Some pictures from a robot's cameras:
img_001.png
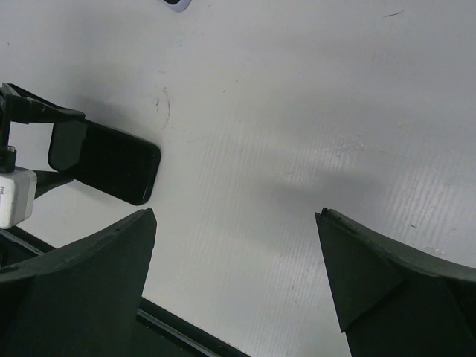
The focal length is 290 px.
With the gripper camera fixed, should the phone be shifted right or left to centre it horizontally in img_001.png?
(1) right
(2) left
(1)
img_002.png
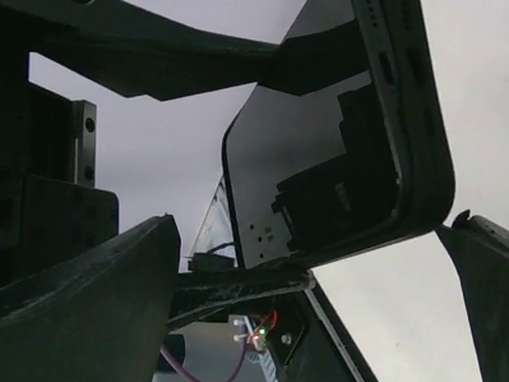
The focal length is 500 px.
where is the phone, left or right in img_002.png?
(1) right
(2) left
(1)
